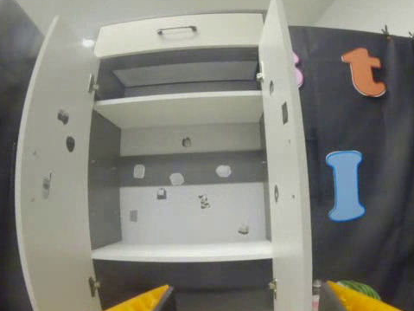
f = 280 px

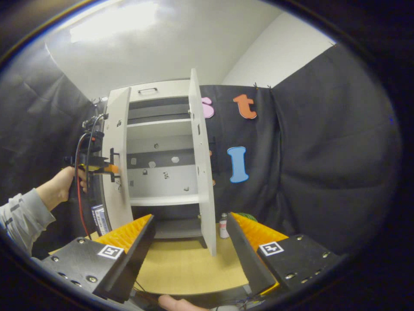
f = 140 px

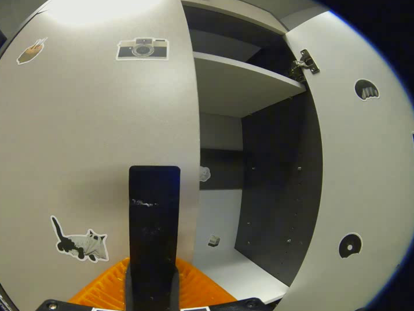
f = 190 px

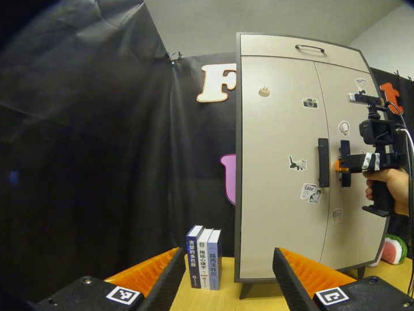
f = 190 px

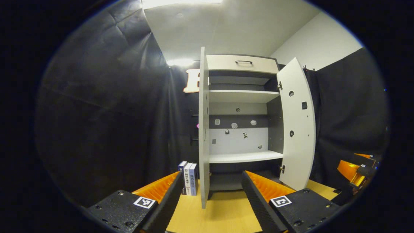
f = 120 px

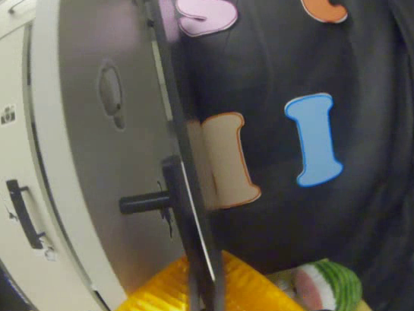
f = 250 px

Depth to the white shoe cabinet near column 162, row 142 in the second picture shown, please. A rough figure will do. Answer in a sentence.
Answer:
It's 931mm away.
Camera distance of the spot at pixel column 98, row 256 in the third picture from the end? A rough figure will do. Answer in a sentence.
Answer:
That's 433mm.
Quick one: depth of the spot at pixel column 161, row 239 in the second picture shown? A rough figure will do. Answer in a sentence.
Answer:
The depth is 705mm.
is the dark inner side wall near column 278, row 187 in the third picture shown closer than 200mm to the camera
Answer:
No
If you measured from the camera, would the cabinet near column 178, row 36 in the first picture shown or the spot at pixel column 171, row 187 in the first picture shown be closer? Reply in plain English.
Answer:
The cabinet near column 178, row 36 in the first picture shown, I think.
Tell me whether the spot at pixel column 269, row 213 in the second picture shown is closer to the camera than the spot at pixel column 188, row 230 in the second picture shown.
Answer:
No
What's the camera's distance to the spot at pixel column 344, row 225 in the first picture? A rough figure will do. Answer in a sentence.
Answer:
The camera is 975mm from the spot at pixel column 344, row 225 in the first picture.
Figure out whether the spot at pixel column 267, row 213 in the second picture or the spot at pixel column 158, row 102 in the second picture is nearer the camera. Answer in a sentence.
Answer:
It's the spot at pixel column 158, row 102 in the second picture.
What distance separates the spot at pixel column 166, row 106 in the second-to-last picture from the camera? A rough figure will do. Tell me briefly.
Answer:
About 1085mm from the camera.
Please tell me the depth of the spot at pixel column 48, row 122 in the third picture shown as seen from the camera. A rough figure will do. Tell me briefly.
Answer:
Maybe 113mm.
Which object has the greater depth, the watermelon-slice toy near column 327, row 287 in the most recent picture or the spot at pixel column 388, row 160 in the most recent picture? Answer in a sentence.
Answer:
The spot at pixel column 388, row 160 in the most recent picture lies farther out.
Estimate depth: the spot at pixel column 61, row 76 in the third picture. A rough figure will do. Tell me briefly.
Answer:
Roughly 121mm from the viewpoint.
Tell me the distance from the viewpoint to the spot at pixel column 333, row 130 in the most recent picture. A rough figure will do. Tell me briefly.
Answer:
About 689mm from the camera.
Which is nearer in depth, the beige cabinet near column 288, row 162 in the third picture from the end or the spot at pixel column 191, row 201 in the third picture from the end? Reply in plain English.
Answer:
The beige cabinet near column 288, row 162 in the third picture from the end.
